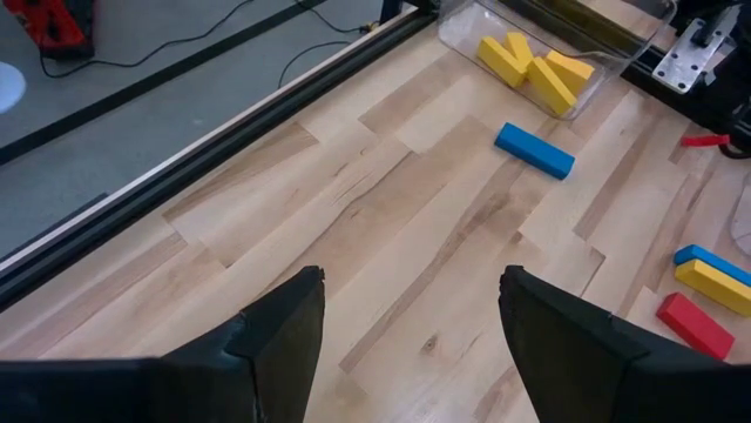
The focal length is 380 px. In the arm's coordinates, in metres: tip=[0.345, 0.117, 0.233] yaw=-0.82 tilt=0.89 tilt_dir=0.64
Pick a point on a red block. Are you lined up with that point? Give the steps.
Red block: at (705, 335)
Going straight down, the gripper lands at: (354, 384)
Gap right in the image ≈ 0.328 m
Gap up in the image ≈ 0.043 m
Image right, in the arm's axes = (cos(yaw), sin(yaw)) = (cos(-0.82), sin(-0.82)) = (0.682, -0.731)
Image up, in the arm's axes = (-sin(yaw), cos(yaw)) = (0.731, 0.682)
Move = gap right × image right + gap up × image up = 0.328 × (0.682, -0.731) + 0.043 × (0.731, 0.682) = (0.255, -0.210) m
New position = tip + move = (0.345, 0.117) + (0.255, -0.210) = (0.600, -0.093) m
Distance to move = √(0.255² + (-0.210)²) = 0.330 m
Lined up (within 0.02 m)? 0.330 ≥ 0.02, so no
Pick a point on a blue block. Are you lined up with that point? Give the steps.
Blue block: at (518, 141)
Going straight down, the gripper lands at: (354, 384)
Gap right in the image ≈ 0.179 m
Gap up in the image ≈ 0.258 m
Image right, in the arm's axes = (cos(yaw), sin(yaw)) = (cos(-0.82), sin(-0.82)) = (0.682, -0.731)
Image up, in the arm's axes = (-sin(yaw), cos(yaw)) = (0.731, 0.682)
Move = gap right × image right + gap up × image up = 0.179 × (0.682, -0.731) + 0.258 × (0.731, 0.682) = (0.311, 0.045) m
New position = tip + move = (0.345, 0.117) + (0.311, 0.045) = (0.656, 0.162) m
Distance to move = √(0.311² + 0.045²) = 0.314 m
Lined up (within 0.02 m)? 0.314 ≥ 0.02, so no
